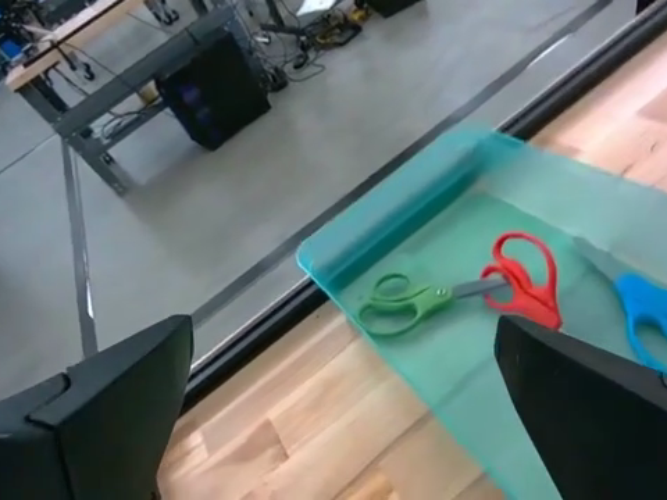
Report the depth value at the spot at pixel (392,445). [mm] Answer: Estimated at 297 mm.
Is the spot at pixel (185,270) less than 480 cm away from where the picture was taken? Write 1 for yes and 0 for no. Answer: 1
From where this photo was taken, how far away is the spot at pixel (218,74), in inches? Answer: Approximately 97.2 in.
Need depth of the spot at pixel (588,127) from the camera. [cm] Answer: Around 41.7 cm.
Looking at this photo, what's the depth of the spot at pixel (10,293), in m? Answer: Roughly 2.506 m from the viewpoint.
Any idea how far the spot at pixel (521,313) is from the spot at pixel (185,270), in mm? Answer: Somewhere around 1885 mm.
